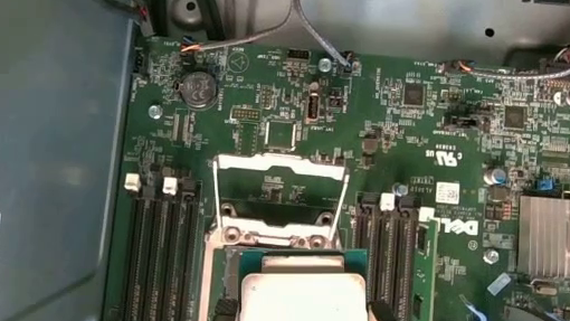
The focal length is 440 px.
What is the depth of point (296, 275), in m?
0.147
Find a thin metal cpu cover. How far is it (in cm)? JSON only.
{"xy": [279, 162], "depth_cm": 24.3}
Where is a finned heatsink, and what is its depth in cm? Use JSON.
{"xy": [567, 238], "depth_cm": 23.4}
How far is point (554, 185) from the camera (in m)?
0.245
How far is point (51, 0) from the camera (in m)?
0.168
